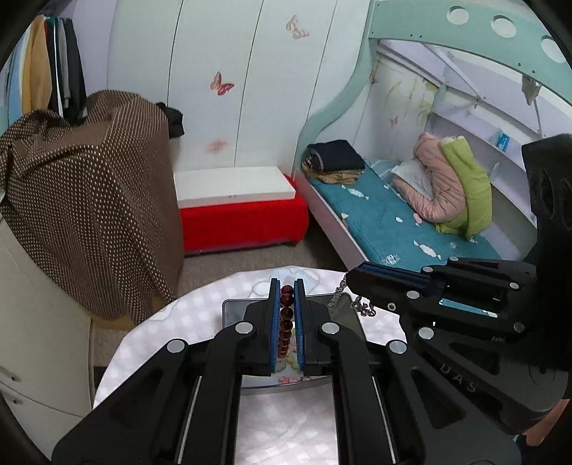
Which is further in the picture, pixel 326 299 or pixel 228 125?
pixel 228 125

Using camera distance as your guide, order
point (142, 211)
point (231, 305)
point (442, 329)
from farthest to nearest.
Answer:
point (142, 211) > point (231, 305) > point (442, 329)

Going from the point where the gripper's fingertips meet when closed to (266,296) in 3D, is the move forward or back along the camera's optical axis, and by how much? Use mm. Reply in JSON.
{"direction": "forward", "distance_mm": 168}

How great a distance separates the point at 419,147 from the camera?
1.131 metres

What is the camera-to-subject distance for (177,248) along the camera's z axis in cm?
85.0

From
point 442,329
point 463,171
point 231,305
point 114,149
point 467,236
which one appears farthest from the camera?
point 467,236

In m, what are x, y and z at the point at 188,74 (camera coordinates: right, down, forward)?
(-0.474, -0.758, 0.793)

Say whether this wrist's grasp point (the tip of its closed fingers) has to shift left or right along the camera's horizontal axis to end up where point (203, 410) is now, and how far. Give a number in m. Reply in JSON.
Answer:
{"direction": "left", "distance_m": 0.022}

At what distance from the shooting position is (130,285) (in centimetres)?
49.1

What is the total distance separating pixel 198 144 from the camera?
1074 mm

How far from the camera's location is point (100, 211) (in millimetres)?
355

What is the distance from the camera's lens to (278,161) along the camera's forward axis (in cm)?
132.0

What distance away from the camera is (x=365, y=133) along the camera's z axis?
1359 mm

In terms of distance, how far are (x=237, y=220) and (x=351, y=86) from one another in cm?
104.0

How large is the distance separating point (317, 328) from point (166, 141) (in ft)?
2.722

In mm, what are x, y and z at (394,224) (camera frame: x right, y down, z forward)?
(538, -29, 1004)

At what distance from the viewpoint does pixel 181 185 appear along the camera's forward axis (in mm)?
1013

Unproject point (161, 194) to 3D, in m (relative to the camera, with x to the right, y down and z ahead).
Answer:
(-0.440, -0.128, 0.681)

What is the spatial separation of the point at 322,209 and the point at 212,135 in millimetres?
716

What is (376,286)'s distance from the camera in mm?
117

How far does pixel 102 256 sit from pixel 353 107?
4.829 feet

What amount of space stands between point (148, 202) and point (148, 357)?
51.2cm

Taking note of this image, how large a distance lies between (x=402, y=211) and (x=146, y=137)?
4.080 feet

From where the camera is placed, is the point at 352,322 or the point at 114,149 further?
the point at 114,149

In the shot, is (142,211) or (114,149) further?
(142,211)

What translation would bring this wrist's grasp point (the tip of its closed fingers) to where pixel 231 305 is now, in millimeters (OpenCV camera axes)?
(-55, 41, 79)

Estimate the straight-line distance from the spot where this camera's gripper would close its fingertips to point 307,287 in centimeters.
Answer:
19.7
